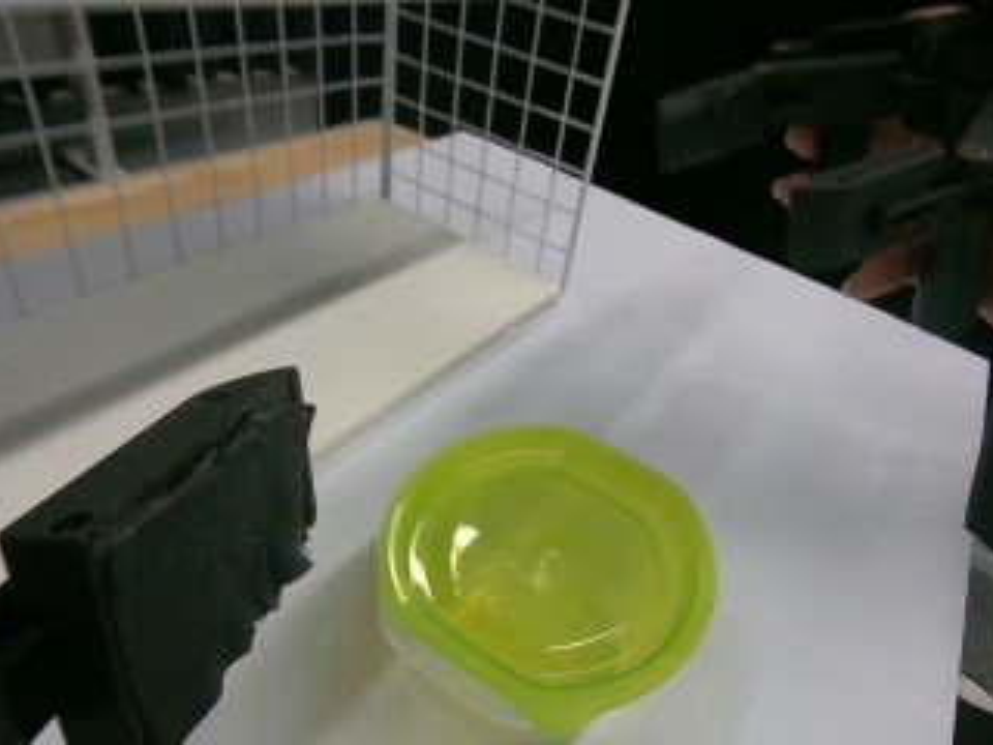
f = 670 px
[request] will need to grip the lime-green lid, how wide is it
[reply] About 9.9 centimeters.
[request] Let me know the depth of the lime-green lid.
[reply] That's 22.0 centimeters.
